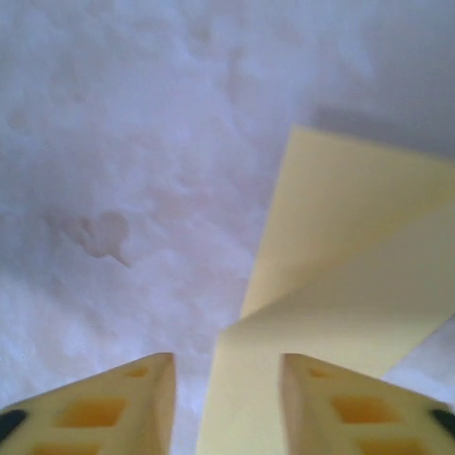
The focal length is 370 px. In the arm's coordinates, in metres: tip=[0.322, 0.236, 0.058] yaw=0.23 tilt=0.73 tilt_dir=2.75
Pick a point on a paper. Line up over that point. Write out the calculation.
Paper: at (445, 225)
Going straight down, the gripper lands at: (307, 325)
Error right in the image: about 0.041 m
Error up in the image: about 0.037 m
Image right, in the arm's axes = (cos(yaw), sin(yaw)) = (cos(0.23), sin(0.23)) = (0.974, 0.228)
Image up, in the arm's axes = (-sin(yaw), cos(yaw)) = (-0.228, 0.974)
Move = error right * image right + error up * image up = 0.041 * (0.974, 0.228) + 0.037 * (-0.228, 0.974) = (0.031, 0.045) m
Target = tip + move = (0.322, 0.236) + (0.031, 0.045) = (0.353, 0.281) m
Distance to move = sqrt(0.031^2 + 0.045^2) = 0.055 m
Lined up before moving (within 0.02 m)? 0.055 >= 0.02, so no
